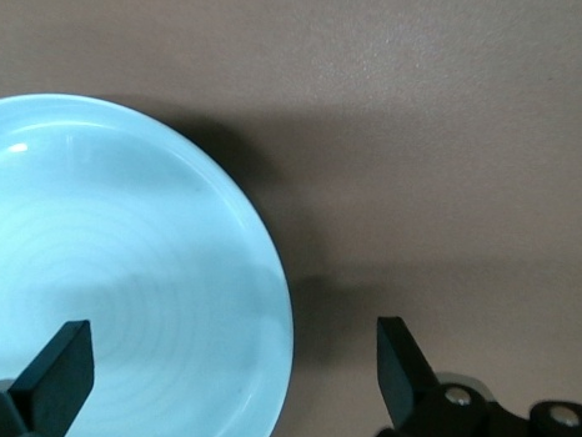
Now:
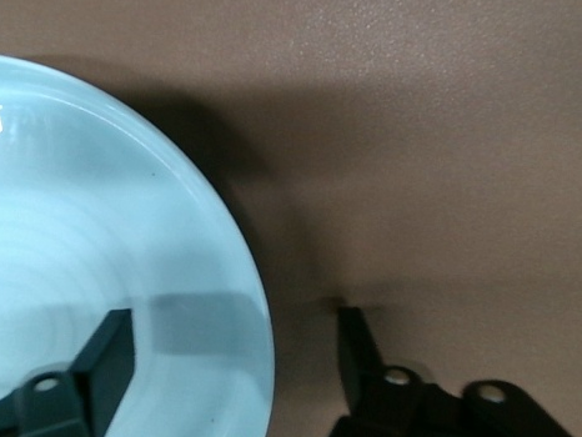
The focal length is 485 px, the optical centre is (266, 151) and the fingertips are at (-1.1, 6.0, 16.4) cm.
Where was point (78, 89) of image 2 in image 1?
[139, 121]
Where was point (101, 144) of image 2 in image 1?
[156, 163]
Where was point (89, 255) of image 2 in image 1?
[142, 251]
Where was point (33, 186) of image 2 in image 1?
[99, 197]
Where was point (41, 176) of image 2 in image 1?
[106, 189]
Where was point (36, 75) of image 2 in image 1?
[108, 111]
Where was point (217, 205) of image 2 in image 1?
[250, 213]
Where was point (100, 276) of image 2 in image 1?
[150, 268]
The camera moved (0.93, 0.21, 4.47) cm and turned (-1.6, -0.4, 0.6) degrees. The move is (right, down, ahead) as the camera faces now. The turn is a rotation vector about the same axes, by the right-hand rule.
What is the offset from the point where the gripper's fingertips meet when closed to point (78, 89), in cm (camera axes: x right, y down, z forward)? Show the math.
Same point in image 1: (139, 121)
Lens distortion: small
Without the rotation = (139, 121) rotated by (1.6, 0.4, -0.6) degrees = (142, 109)
Disparity in x = 142 - 78 = 64 px
Pixels from centre = 142 - 266 = -124 px
Depth = (focal length * move right - pixels from centre * move ahead) / disparity = (485 * 0.93 - (-124) * 4.47) / 64 = (451.05 - (-554.28)) / 64 = 1005.33 / 64 = 15.7 cm
Right of the camera = (x - centre x) * depth / focal length = (78 - 266) * 15.7 / 485 = -6.1 cm
Down from the camera = (y - centre y) * depth / focal length = (89 - 151) * 15.7 / 485 = -2.0 cm
From the fingertips = (right, down, depth) - fingertips = (-6.1, -2.0, 15.7) - (-1.1, 6.0, 16.4) = (-5.0, -8.0, -0.7) cm
Between the fingers? no
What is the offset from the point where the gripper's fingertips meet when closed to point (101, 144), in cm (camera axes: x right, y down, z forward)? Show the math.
Same point in image 1: (156, 163)
Lens distortion: small
Without the rotation = (156, 163) rotated by (1.6, 0.4, -0.6) degrees = (160, 151)
Disparity in x = 160 - 101 = 59 px
Pixels from centre = 160 - 266 = -106 px
Depth = (focal length * move right - pixels from centre * move ahead) / disparity = (485 * 0.93 - (-106) * 4.47) / 59 = (451.05 - (-473.82)) / 59 = 924.87 / 59 = 15.7 cm
Right of the camera = (x - centre x) * depth / focal length = (101 - 266) * 15.7 / 485 = -5.3 cm
Down from the camera = (y - centre y) * depth / focal length = (144 - 151) * 15.7 / 485 = -0.2 cm
From the fingertips = (right, down, depth) - fingertips = (-5.3, -0.2, 15.7) - (-1.1, 6.0, 16.4) = (-4.2, -6.2, -0.7) cm
Between the fingers? no
